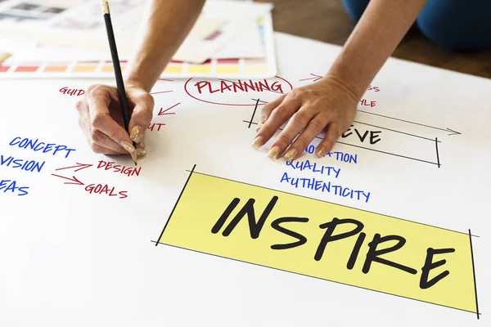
The physical length of the word inspire at (334,237) comes to roughly 25.2cm.
The object referred to as the red handwritten text at (239,87) is roughly 12.1cm long.
In the comparison of the yellow highlighted rectangle at (323,241) and the red circle around planning at (228,104), the larger is the yellow highlighted rectangle.
